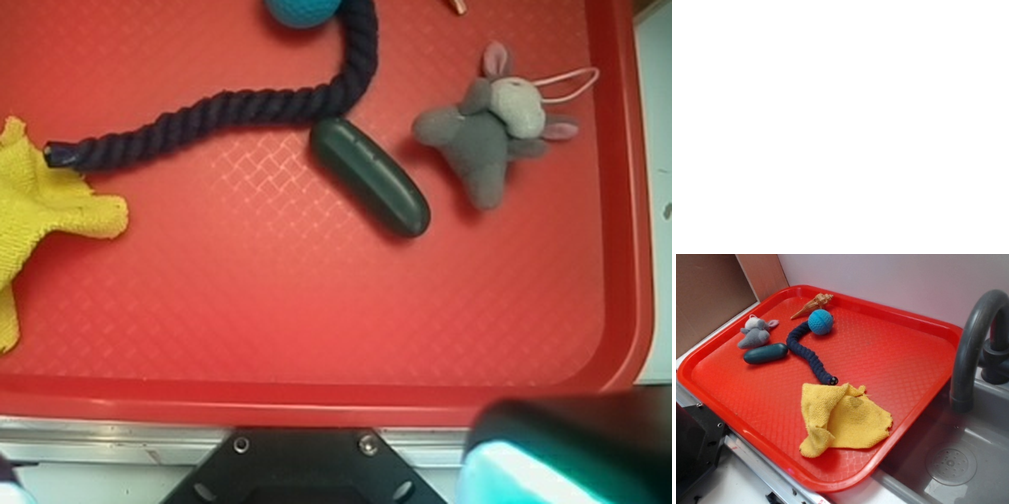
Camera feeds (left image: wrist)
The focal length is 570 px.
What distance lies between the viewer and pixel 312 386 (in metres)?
0.278

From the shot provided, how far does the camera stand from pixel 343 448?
263 millimetres

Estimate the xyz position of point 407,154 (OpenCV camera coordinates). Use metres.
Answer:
(0.037, -0.051, 0.300)

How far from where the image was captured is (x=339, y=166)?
0.914ft

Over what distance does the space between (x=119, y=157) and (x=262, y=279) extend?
9.2cm

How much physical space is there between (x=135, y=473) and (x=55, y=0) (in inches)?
9.72

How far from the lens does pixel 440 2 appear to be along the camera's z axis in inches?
12.27

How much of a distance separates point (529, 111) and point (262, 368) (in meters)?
0.176

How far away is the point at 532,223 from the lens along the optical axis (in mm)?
309

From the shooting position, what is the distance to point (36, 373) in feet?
0.844

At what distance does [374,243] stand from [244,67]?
11.3cm

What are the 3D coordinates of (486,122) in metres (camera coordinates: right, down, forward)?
(0.072, -0.062, 0.278)

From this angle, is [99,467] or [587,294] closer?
[99,467]

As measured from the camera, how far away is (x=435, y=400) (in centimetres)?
28.2

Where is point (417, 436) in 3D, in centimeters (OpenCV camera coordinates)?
(4.2, 9.3, 28.9)

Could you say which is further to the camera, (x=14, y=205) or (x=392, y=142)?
(x=392, y=142)

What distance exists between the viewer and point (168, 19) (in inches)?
11.18

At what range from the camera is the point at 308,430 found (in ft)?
0.867

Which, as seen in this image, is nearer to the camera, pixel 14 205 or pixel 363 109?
pixel 14 205

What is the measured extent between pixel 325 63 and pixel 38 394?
0.218 meters

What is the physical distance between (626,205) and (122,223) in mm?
257
